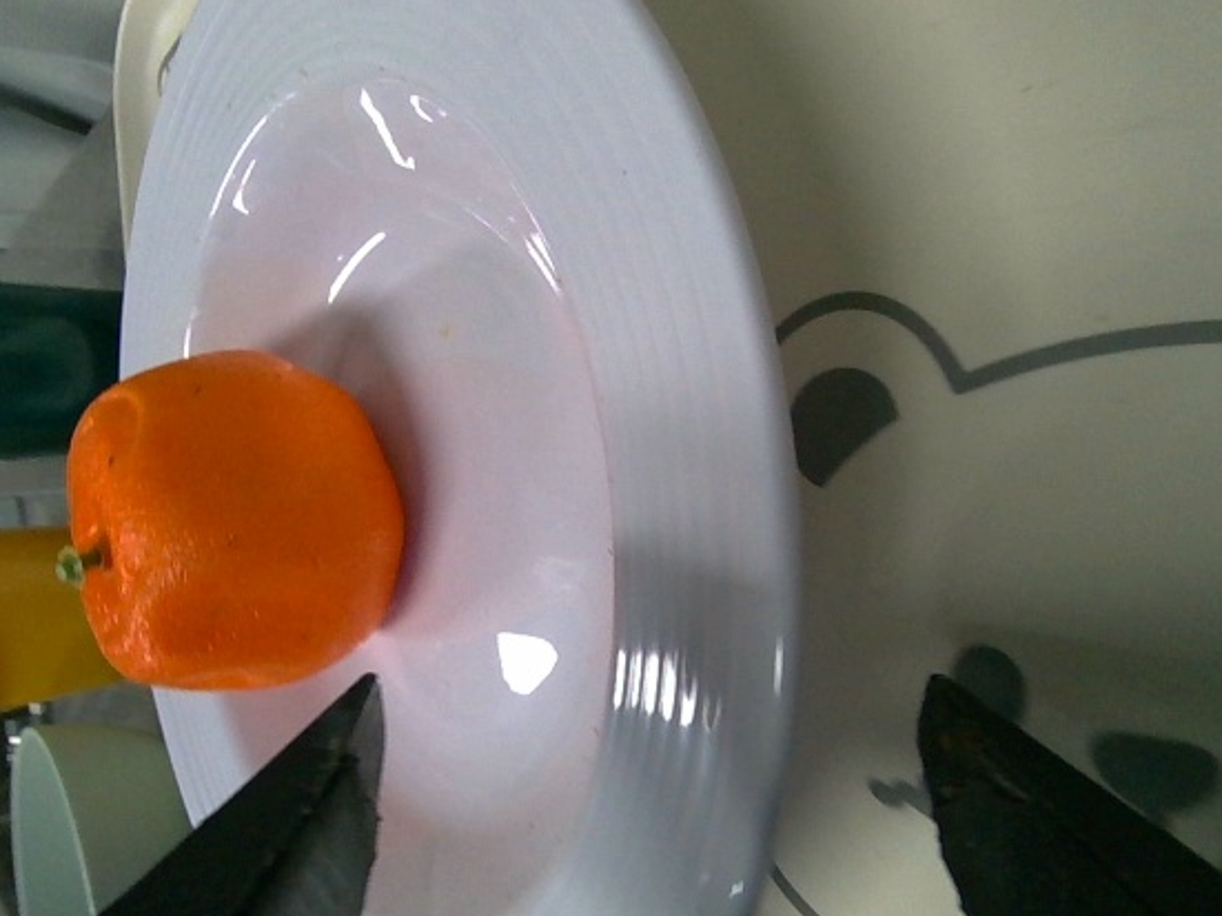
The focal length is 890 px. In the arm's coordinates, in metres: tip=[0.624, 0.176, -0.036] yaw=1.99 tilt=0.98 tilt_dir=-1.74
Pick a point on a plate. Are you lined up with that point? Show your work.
Plate: at (673, 400)
Going straight down, the gripper lands at: (668, 688)
Gap right in the picture ≈ 0.001 m
Gap up in the picture ≈ 0.034 m
Picture right, in the arm's axes = (cos(yaw), sin(yaw)) = (cos(1.99), sin(1.99)) = (-0.407, 0.913)
Picture up, in the arm's axes = (-sin(yaw), cos(yaw)) = (-0.913, -0.407)
Move = gap right × picture right + gap up × picture up = 0.001 × (-0.407, 0.913) + 0.034 × (-0.913, -0.407) = (-0.031, -0.013) m
Target = tip + move = (0.624, 0.176) + (-0.031, -0.013) = (0.593, 0.163) m
Distance to move = √((-0.031)² + (-0.013)²) = 0.034 m
Lined up (within 0.02 m)? 0.034 ≥ 0.02, so no
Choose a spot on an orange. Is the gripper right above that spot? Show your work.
Orange: at (233, 522)
Going straight down, the gripper lands at: (668, 688)
Gap right in the picture ≈ -0.090 m
Gap up in the picture ≈ 0.015 m
Picture right, in the arm's axes = (cos(yaw), sin(yaw)) = (cos(1.99), sin(1.99)) = (-0.407, 0.913)
Picture up, in the arm's axes = (-sin(yaw), cos(yaw)) = (-0.913, -0.407)
Move = gap right × picture right + gap up × picture up = -0.090 × (-0.407, 0.913) + 0.015 × (-0.913, -0.407) = (0.023, -0.088) m
Target = tip + move = (0.624, 0.176) + (0.023, -0.088) = (0.647, 0.088) m
Distance to move = √(0.023² + (-0.088)²) = 0.091 m
Lined up (within 0.02 m)? 0.091 ≥ 0.02, so no
